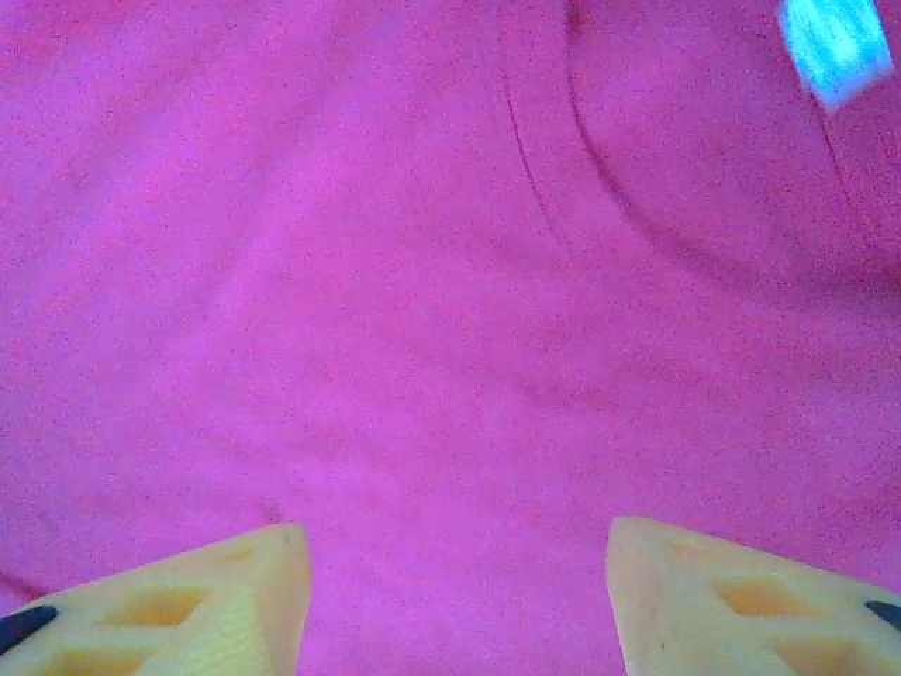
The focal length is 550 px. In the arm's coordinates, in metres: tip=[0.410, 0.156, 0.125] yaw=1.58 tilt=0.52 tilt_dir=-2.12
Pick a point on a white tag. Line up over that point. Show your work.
White tag: pixel (838, 47)
Going straight down, the gripper lands at: (596, 389)
Gap right in the image ≈ 0.061 m
Gap up in the image ≈ 0.098 m
Image right, in the arm's axes = (cos(yaw), sin(yaw)) = (cos(1.58), sin(1.58)) = (-0.009, 1.000)
Image up, in the arm's axes = (-sin(yaw), cos(yaw)) = (-1.000, -0.009)
Move = gap right × image right + gap up × image up = 0.061 × (-0.009, 1.000) + 0.098 × (-1.000, -0.009) = (-0.099, 0.060) m
New position = tip + move = (0.410, 0.156) + (-0.099, 0.060) = (0.311, 0.216) m
Distance to move = √((-0.099)² + 0.060²) = 0.116 m
Lined up before moving (within 0.02 m)? 0.116 ≥ 0.02, so no
